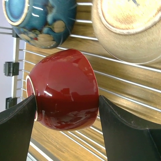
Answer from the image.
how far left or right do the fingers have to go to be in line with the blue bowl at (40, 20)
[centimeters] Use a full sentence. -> The left/right displacement of the blue bowl at (40, 20) relative to the tool tip is 3.9cm left.
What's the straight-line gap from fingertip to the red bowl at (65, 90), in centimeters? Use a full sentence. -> The straight-line distance between the gripper tips and the red bowl at (65, 90) is 2.0cm.
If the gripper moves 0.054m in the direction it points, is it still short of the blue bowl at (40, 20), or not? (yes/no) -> yes
